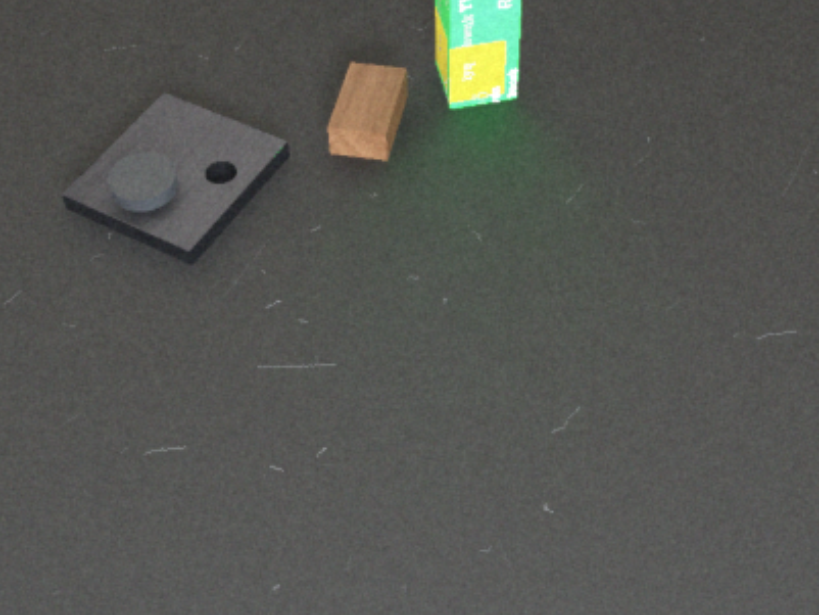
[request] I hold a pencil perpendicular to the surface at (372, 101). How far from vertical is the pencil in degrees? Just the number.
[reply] 0
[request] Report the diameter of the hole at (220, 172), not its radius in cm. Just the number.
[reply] 2.3
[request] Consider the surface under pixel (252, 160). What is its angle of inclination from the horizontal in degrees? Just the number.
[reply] 1
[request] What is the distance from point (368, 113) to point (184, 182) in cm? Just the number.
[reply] 14.3
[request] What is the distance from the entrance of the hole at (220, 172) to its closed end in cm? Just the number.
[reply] 1.4
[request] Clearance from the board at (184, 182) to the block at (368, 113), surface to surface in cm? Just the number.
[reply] 3.0
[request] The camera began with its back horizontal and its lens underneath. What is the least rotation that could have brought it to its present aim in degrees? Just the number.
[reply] 39
